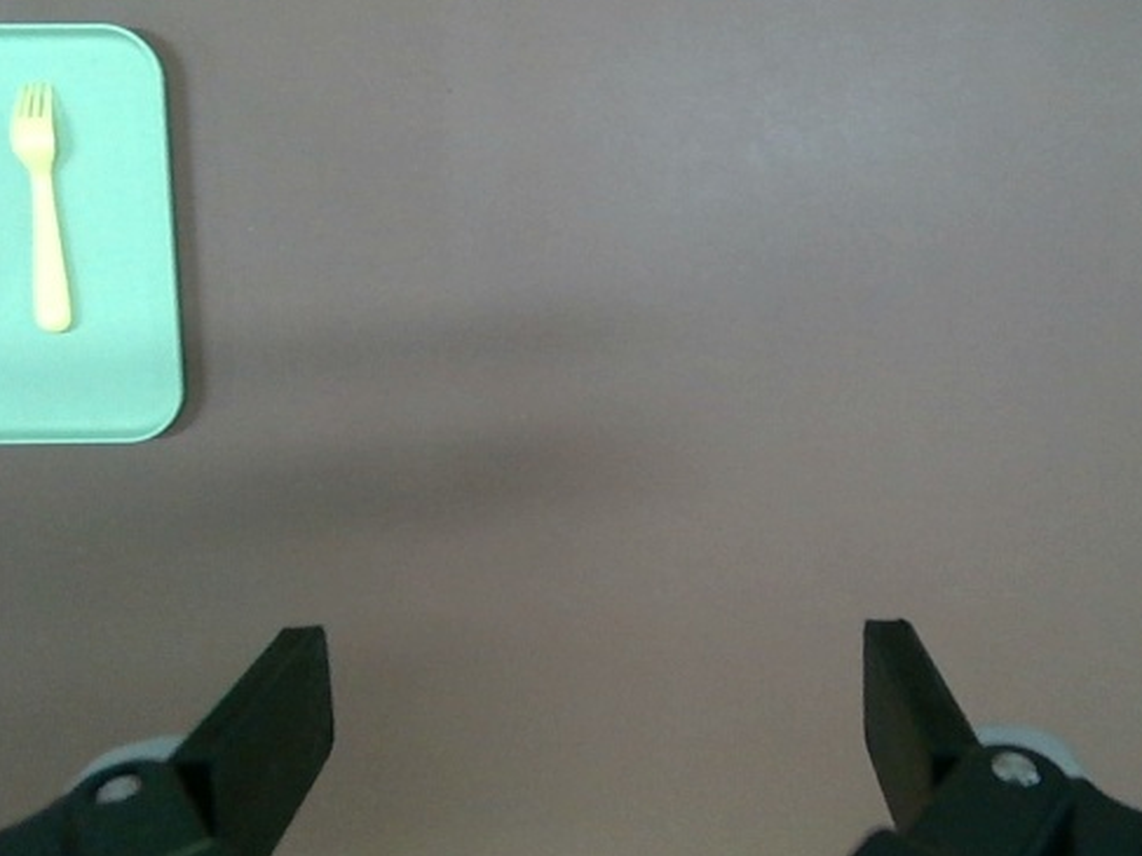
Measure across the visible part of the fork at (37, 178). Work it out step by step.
Physical size ≈ 15.6 cm
Edges: (28, 85), (54, 330)
Apparent size = √((54 − 28)² + (330 − 85)²) = 246 px
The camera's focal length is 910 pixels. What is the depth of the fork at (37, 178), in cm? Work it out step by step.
Depth = focal length × physical size / apparent size = 910 × 15.6 / 246 = 57.7 cm
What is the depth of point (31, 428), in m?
0.589
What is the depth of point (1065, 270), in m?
0.597
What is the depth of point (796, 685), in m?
0.621
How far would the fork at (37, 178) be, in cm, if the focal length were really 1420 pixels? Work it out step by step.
Depth = focal length × physical size / apparent size = 1420 × 15.6 / 246 = 90.0 cm
